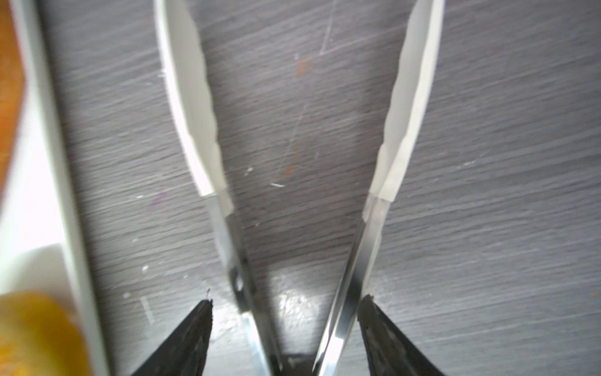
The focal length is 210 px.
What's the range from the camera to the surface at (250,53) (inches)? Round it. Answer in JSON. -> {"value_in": 4}
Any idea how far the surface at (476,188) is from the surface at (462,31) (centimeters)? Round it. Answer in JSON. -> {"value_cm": 7}
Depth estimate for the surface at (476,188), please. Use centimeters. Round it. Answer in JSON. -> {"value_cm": 11}
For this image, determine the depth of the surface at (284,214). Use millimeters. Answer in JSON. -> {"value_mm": 118}
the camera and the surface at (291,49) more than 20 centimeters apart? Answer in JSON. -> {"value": false}
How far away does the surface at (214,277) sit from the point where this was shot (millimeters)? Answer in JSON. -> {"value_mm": 125}
